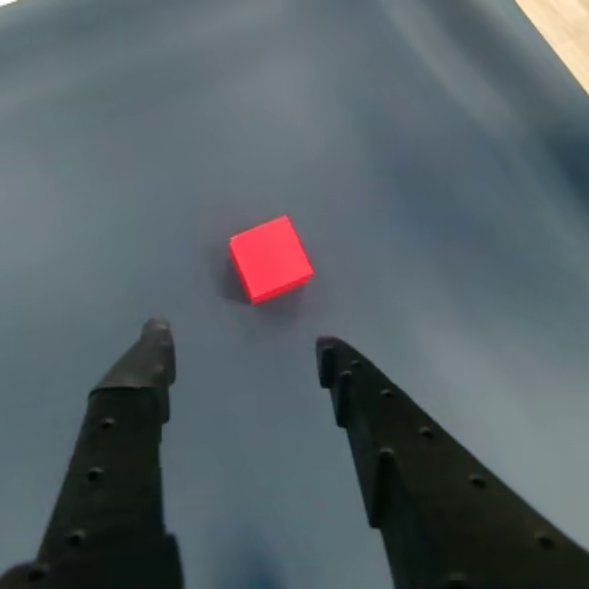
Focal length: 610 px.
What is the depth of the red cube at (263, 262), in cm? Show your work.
True size: about 2.3 cm
Edges: (238, 273), (301, 246)
Size in pixels = sqrt((301 - 238)^2 + (273 - 246)^2) = 69 px
Distance from the camera = focal length * true size / size in pixels = 610 * 2.3 / 69 = 20.3 cm
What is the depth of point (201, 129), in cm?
24.2
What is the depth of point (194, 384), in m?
0.203
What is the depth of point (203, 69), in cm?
25.4
